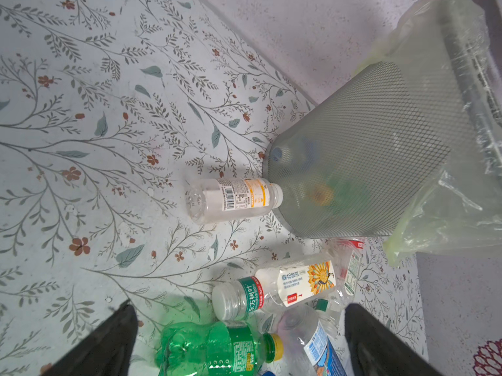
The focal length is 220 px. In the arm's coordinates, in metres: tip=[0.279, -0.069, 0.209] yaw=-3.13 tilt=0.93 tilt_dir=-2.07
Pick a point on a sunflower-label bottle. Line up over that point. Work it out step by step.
Sunflower-label bottle: at (280, 286)
Going straight down, the gripper lands at: (143, 286)
Error right in the image ≈ 0.164 m
Error up in the image ≈ -0.006 m
Image right, in the arm's axes = (cos(yaw), sin(yaw)) = (cos(-3.13), sin(-3.13)) = (-1.000, -0.012)
Image up, in the arm's axes = (-sin(yaw), cos(yaw)) = (0.012, -1.000)
Move = error right × image right + error up × image up = 0.164 × (-1.000, -0.012) + (-0.006) × (0.012, -1.000) = (-0.164, 0.004) m
Target = tip + move = (0.279, -0.069) + (-0.164, 0.004) = (0.115, -0.065) m
Distance to move = √((-0.164)² + 0.004²) = 0.164 m
Lined up before the move (within 0.02 m)? 0.164 ≥ 0.02, so no
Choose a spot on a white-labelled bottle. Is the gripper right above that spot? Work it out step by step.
White-labelled bottle: at (219, 200)
Going straight down, the gripper lands at: (143, 286)
Error right in the image ≈ 0.067 m
Error up in the image ≈ 0.095 m
Image right, in the arm's axes = (cos(yaw), sin(yaw)) = (cos(-3.13), sin(-3.13)) = (-1.000, -0.012)
Image up, in the arm's axes = (-sin(yaw), cos(yaw)) = (0.012, -1.000)
Move = error right × image right + error up × image up = 0.067 × (-1.000, -0.012) + 0.095 × (0.012, -1.000) = (-0.066, -0.096) m
Target = tip + move = (0.279, -0.069) + (-0.066, -0.096) = (0.213, -0.165) m
Distance to move = √((-0.066)² + (-0.096)²) = 0.116 m
Lined up (within 0.02 m)? 0.116 ≥ 0.02, so no
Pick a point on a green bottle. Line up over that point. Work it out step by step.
Green bottle: at (213, 355)
Going straight down, the gripper lands at: (143, 286)
Error right in the image ≈ 0.065 m
Error up in the image ≈ -0.064 m
Image right, in the arm's axes = (cos(yaw), sin(yaw)) = (cos(-3.13), sin(-3.13)) = (-1.000, -0.012)
Image up, in the arm's axes = (-sin(yaw), cos(yaw)) = (0.012, -1.000)
Move = error right × image right + error up × image up = 0.065 × (-1.000, -0.012) + (-0.064) × (0.012, -1.000) = (-0.066, 0.063) m
Target = tip + move = (0.279, -0.069) + (-0.066, 0.063) = (0.213, -0.006) m
Distance to move = √((-0.066)² + 0.063²) = 0.091 m
Lined up before the move (within 0.02 m)? 0.091 ≥ 0.02, so no
